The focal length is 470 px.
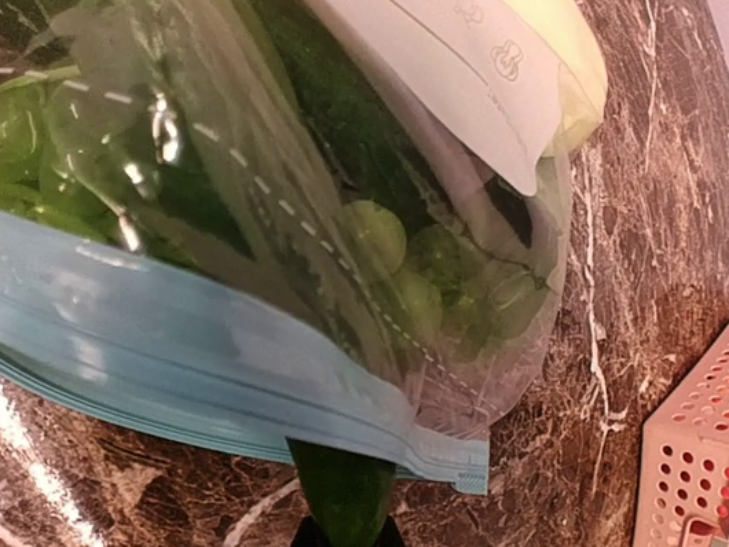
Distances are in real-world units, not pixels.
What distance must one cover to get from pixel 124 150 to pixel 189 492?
0.100 meters

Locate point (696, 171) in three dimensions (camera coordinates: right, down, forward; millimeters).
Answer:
(253, -81, 293)

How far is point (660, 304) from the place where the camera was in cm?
26.3

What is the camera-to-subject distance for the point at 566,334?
20.9 cm

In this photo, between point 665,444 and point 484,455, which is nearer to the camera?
point 484,455

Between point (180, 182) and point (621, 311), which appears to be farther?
point (621, 311)

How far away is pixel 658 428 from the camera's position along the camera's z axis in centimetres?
24.8

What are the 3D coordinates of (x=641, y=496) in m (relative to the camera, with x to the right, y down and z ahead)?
(0.195, 0.152, 0.263)

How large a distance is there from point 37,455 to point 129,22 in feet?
0.387

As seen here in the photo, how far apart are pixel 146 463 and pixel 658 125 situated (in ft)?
1.078

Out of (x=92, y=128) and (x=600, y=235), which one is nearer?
(x=92, y=128)

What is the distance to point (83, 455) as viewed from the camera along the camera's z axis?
0.110m

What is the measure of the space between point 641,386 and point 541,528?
0.363 feet

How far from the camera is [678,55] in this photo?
0.284 metres

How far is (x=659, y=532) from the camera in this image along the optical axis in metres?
0.252

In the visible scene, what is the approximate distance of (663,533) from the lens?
24.5 centimetres

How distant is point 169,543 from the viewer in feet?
0.401

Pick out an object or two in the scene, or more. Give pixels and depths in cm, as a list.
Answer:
- dark-green pepper (345, 496): 8.2 cm
